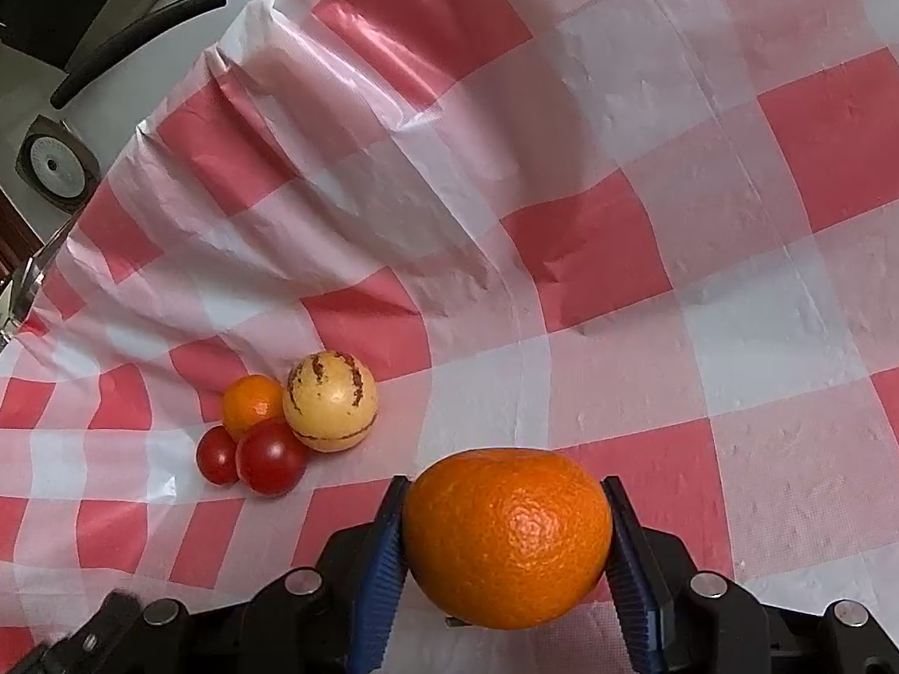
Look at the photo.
Operator: 20 mm wide hole, the striped fruit pass or not
True or false?
Robot: False
Operator: Which is further into the scene, the large orange or the striped fruit?
Robot: The striped fruit
